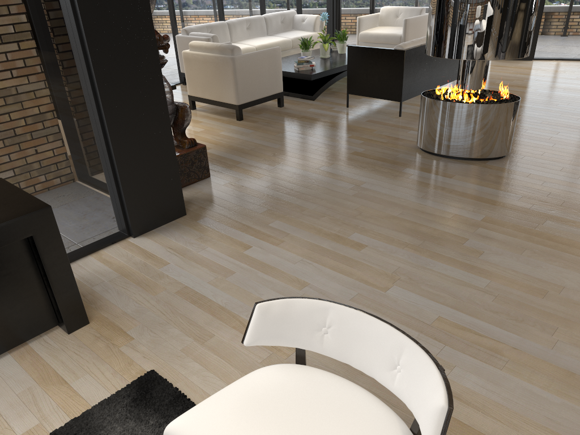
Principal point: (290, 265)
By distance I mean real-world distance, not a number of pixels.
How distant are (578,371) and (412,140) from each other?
11.3 feet

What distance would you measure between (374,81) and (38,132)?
420cm

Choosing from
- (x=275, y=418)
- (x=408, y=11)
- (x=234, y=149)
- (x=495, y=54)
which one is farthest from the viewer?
(x=408, y=11)

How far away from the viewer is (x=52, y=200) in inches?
129

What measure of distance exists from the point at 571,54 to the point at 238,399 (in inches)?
360

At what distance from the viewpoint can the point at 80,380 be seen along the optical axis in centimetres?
247

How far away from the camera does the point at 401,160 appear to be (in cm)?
482

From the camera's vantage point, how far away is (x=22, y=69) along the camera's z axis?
2882mm

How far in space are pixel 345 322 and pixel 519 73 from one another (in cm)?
754

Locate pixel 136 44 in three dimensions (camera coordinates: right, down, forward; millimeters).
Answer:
(-990, -1428, 3232)

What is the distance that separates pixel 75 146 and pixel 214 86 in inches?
132

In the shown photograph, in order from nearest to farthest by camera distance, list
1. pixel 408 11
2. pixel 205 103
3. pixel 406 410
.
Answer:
1. pixel 406 410
2. pixel 205 103
3. pixel 408 11

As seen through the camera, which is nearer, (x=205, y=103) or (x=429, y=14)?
(x=429, y=14)

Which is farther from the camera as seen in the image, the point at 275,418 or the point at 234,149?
the point at 234,149

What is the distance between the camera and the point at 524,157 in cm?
472

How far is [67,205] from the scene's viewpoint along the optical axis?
11.0ft

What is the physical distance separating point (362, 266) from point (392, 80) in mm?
3526

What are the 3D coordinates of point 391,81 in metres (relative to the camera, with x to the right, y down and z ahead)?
(1.20, -2.17, 5.92)

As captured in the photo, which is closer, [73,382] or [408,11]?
[73,382]

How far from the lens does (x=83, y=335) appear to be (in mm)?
2769

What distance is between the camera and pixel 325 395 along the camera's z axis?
173cm

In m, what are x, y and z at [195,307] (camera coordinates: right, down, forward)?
(-0.55, 0.25, 2.94)

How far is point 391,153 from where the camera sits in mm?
4991
